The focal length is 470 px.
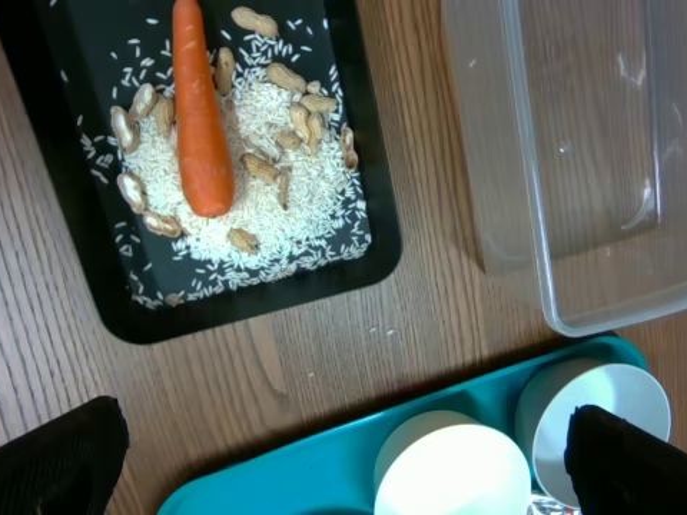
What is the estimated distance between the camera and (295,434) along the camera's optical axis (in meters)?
0.351

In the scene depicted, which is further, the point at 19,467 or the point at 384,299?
the point at 384,299

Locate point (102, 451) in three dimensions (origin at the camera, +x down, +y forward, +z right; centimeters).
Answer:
(3.6, 8.7, -4.5)

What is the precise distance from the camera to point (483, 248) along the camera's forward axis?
0.344 metres

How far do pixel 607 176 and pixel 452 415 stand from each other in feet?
0.729

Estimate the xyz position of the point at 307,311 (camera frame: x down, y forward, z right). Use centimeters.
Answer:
(3.9, 33.5, -2.6)

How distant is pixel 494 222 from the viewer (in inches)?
12.34

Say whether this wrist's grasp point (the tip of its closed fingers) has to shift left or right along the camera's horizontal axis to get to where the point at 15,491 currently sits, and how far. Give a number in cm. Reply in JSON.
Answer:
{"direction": "left", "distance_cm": 4.6}

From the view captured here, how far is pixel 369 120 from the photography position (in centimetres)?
29.3

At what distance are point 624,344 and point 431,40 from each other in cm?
29.0

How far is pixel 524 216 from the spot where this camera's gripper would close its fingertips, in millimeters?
197

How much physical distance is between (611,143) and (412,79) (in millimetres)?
170

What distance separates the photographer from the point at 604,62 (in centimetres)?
34.4

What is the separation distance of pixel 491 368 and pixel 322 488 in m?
0.164

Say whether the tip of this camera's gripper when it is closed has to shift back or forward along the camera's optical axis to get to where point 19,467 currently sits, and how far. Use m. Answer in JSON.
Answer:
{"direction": "back", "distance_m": 0.029}

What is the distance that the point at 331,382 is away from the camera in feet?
1.145

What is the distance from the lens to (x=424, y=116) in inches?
12.79

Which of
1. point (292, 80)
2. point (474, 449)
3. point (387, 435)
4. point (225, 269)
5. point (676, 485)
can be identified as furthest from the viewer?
point (387, 435)

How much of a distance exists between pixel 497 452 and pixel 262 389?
0.590 feet

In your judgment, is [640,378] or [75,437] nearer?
[75,437]

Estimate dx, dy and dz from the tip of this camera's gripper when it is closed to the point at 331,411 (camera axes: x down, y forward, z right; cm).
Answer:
(8.3, 25.8, -0.9)

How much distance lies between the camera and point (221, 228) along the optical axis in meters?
0.303

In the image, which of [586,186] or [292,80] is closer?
[292,80]

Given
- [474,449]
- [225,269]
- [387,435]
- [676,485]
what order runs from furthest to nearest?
1. [387,435]
2. [474,449]
3. [225,269]
4. [676,485]

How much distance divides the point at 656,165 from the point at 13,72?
44.0cm

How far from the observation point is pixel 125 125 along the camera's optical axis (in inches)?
11.06

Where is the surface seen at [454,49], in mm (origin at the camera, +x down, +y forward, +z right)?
(-144, 320, 77)
